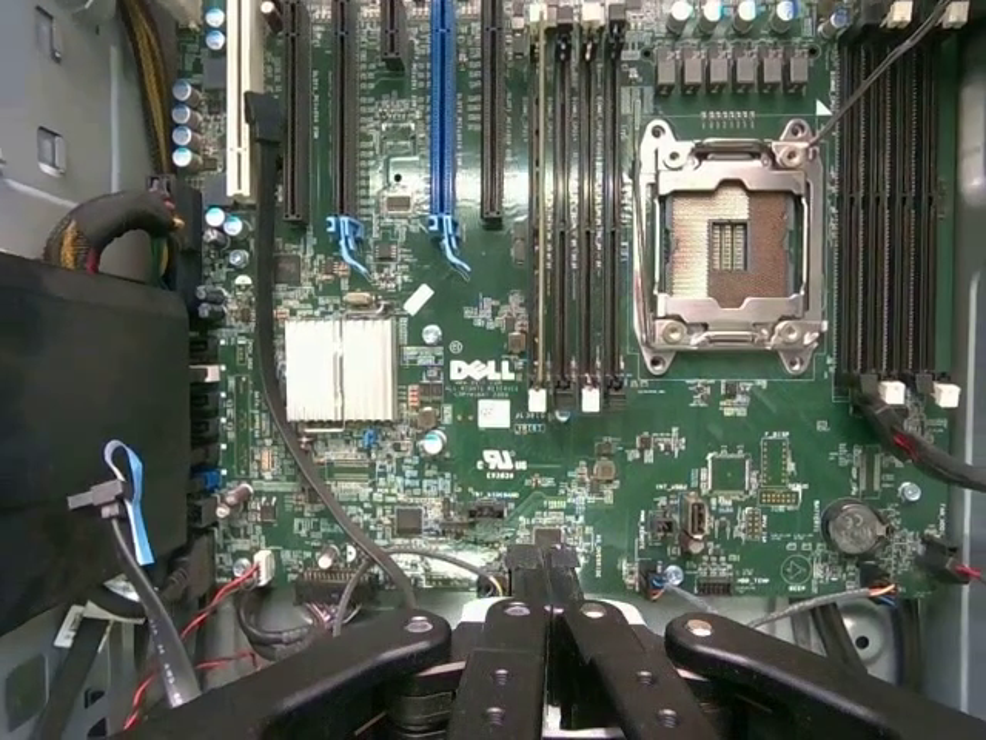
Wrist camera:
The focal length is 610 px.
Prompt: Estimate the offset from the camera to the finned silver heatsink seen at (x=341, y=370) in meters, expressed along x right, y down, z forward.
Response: (-0.062, -0.003, 0.251)

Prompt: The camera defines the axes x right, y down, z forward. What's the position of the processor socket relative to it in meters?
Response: (0.096, -0.069, 0.246)

